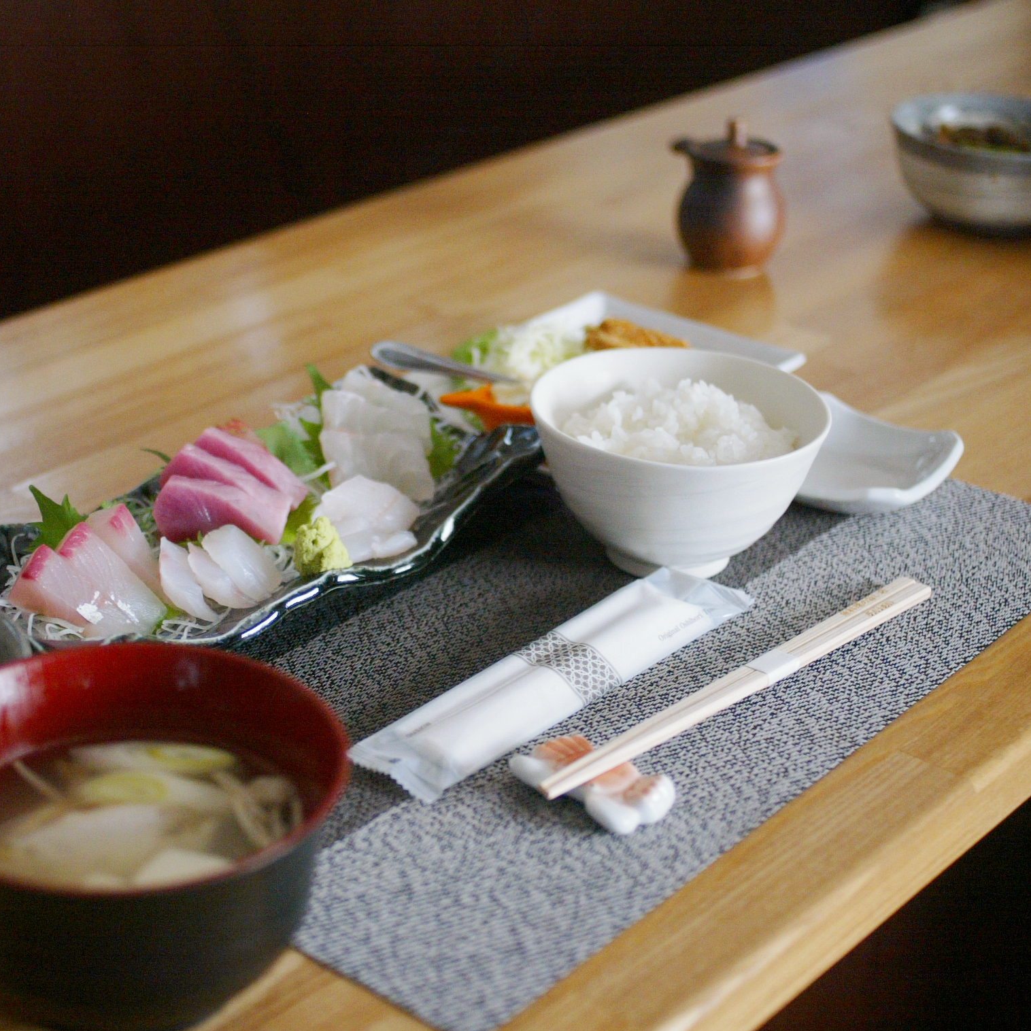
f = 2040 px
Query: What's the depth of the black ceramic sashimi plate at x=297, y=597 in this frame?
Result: Estimated at 0.702 meters.
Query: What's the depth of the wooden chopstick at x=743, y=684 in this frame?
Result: Estimated at 0.677 meters.
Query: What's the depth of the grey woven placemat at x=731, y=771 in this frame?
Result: Estimated at 0.648 meters.
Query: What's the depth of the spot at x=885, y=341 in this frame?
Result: Estimated at 0.973 meters.
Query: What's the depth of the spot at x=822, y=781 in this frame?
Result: Estimated at 0.643 meters.
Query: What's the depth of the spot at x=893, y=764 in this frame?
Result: Estimated at 0.650 meters.
